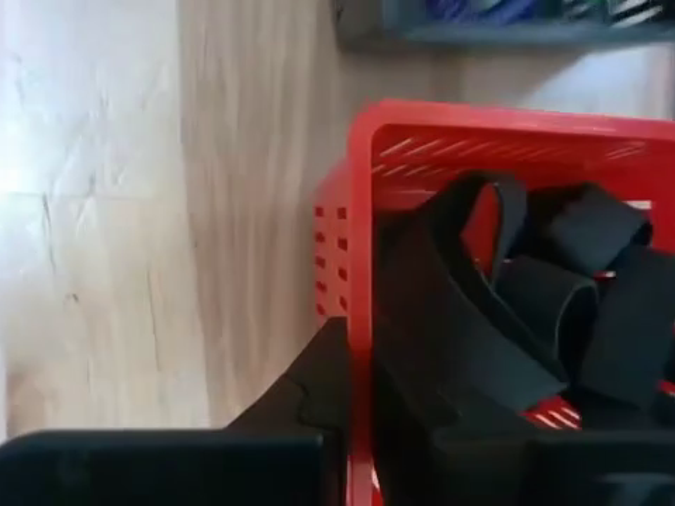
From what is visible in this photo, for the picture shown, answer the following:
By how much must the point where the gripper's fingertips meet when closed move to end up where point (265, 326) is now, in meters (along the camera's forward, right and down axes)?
(0.047, -0.030, 0.005)

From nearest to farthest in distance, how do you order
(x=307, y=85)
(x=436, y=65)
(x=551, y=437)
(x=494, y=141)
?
(x=551, y=437), (x=494, y=141), (x=307, y=85), (x=436, y=65)

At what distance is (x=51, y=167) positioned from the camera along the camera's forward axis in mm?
125

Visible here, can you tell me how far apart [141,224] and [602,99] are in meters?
0.21

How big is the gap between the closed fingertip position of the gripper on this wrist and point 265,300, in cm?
5.5

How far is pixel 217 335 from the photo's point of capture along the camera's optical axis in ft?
0.49

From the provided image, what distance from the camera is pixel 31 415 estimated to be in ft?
0.42

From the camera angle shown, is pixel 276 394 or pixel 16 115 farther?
pixel 16 115

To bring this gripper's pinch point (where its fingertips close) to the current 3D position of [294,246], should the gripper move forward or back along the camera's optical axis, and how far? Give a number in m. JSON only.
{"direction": "forward", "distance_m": 0.049}

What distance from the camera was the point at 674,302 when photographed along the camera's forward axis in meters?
0.16

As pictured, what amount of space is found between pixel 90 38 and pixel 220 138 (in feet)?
0.15

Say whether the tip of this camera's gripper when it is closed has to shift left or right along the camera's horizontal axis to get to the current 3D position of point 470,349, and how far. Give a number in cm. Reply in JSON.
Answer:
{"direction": "right", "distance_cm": 3.3}

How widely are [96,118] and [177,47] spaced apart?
3.3cm

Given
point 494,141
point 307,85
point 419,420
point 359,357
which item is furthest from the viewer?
point 307,85

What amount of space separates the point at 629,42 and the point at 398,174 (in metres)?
0.13

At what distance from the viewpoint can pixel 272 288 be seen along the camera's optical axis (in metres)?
0.16

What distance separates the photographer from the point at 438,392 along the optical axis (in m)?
0.07

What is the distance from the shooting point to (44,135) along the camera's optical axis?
123 mm

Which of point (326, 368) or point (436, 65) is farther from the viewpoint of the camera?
point (436, 65)

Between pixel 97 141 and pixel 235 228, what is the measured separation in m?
0.05

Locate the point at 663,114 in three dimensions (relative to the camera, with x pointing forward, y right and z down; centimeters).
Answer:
(23.9, 16.6, -7.1)

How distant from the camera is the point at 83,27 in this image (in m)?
0.13

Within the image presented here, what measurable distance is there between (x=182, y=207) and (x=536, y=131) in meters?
0.10

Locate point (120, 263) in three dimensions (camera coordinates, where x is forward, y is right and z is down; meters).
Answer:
(0.135, -0.066, 0.003)

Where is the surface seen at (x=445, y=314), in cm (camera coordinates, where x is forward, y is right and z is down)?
(13.5, 3.1, 1.8)

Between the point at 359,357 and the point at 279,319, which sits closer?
the point at 359,357

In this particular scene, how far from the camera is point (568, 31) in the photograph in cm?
18.3
